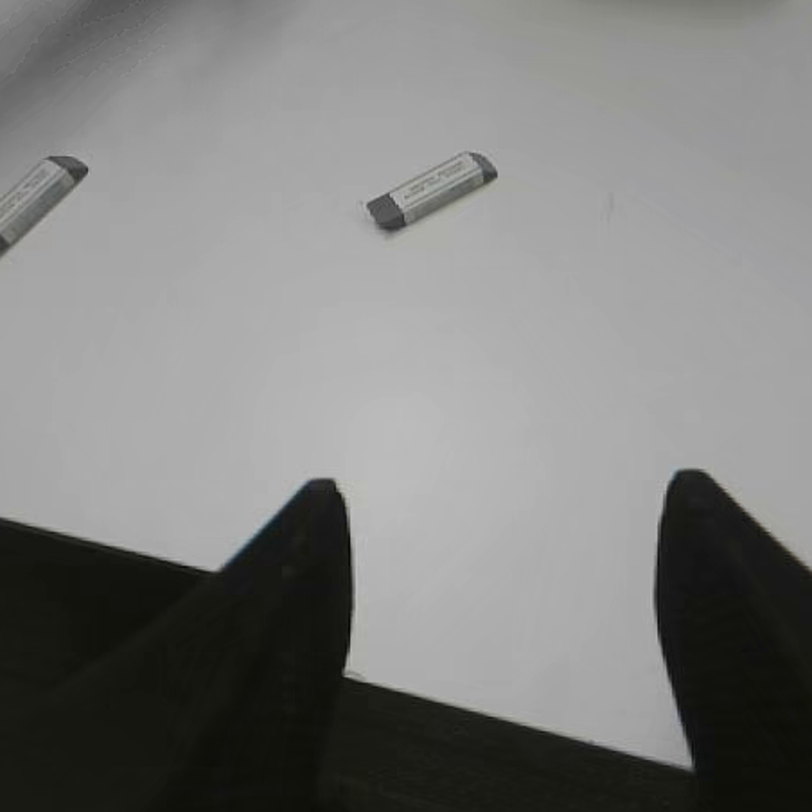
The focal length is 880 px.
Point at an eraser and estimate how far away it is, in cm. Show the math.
Pixel: (453, 178)
Edges: (375, 220), (488, 160)
Size in pixels = sqrt((488 - 375)**2 + (220 - 160)**2) = 128 px
Actual size ~ 6.1 cm
Distance from the camera = focal length * actual size / size in pixels = 880 * 6.1 / 128 = 41.9 cm
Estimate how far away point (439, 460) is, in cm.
35.7
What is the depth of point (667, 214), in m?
0.410
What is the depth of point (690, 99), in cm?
44.3
